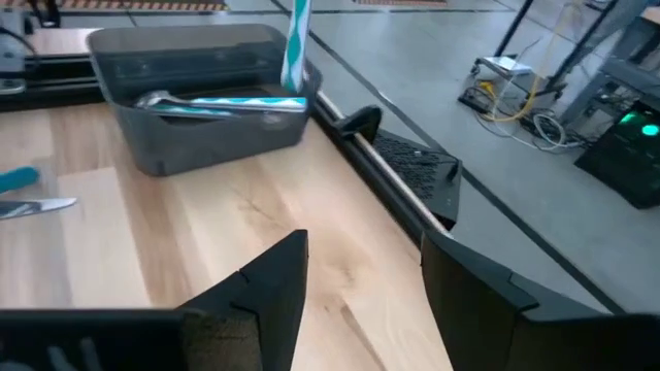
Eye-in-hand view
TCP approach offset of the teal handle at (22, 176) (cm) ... 15.9
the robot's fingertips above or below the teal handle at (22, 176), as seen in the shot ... below
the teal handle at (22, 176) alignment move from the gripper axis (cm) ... left 26.8 / down 3.2
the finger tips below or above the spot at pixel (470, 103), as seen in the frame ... below
